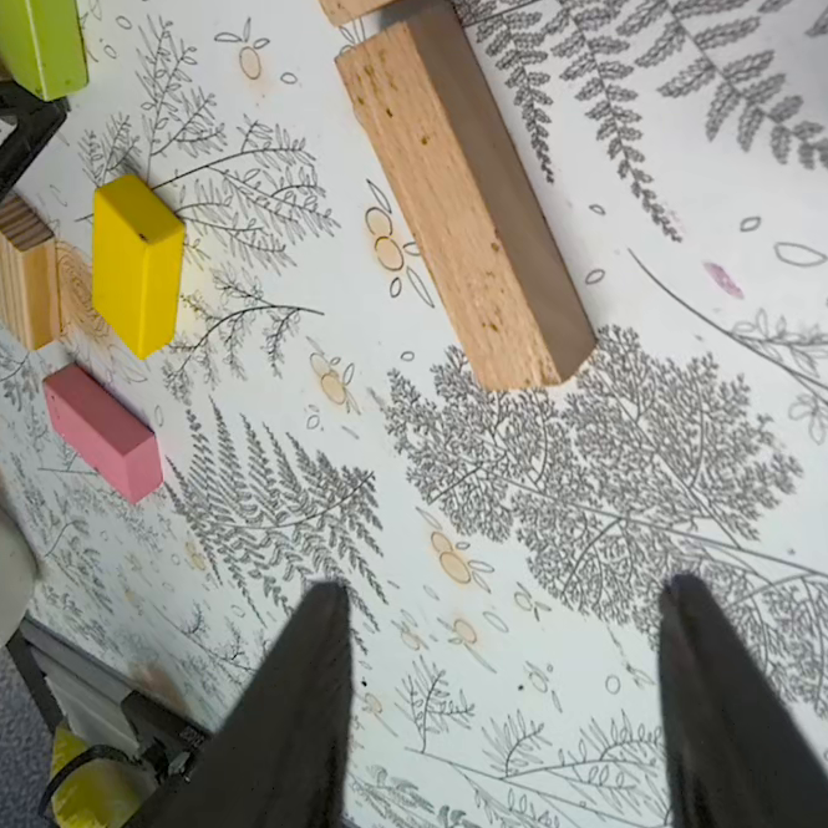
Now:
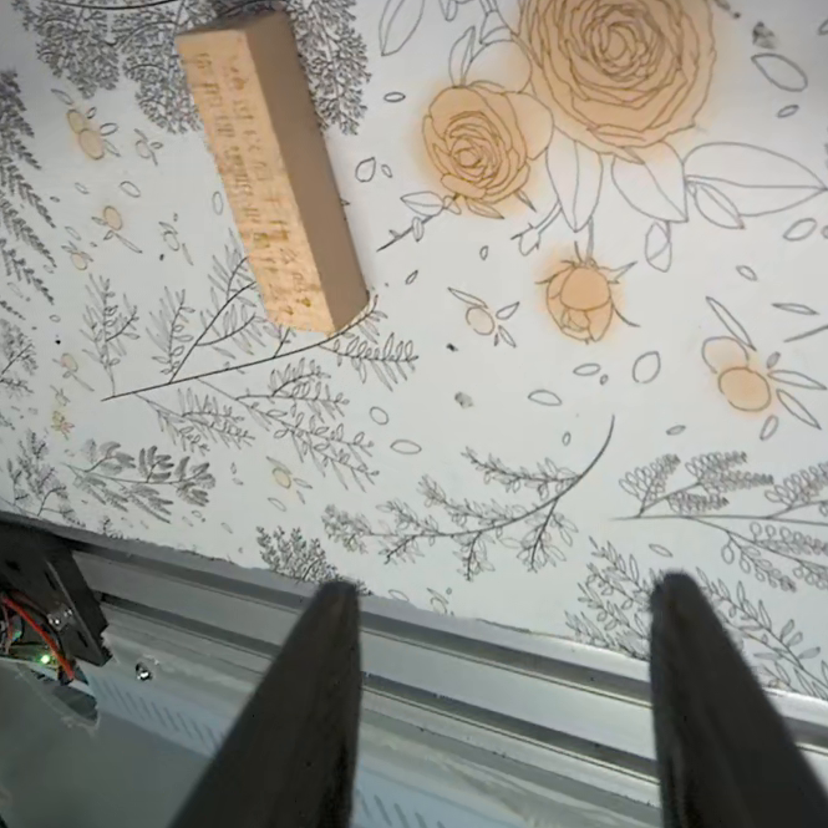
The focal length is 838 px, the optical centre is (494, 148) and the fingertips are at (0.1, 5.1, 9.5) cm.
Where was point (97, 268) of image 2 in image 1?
[432, 656]
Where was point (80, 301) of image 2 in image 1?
[401, 668]
